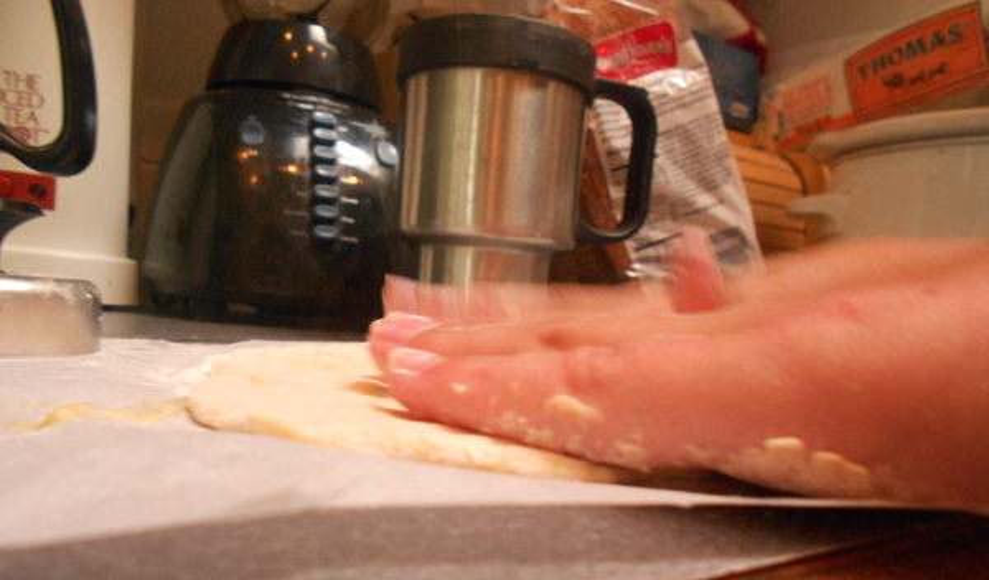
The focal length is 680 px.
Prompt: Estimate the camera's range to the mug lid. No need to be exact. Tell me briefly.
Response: Close to 0.30 meters.

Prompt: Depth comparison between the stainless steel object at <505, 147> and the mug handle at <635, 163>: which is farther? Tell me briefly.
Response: The more distant is the mug handle.

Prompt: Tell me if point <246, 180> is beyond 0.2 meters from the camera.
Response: Yes

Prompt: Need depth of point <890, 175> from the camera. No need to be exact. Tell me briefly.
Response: It's 0.39 meters away.

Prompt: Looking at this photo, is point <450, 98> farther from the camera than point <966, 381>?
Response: Yes

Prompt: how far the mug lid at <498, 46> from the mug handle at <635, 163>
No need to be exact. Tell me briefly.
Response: Just about 0.11 meters.

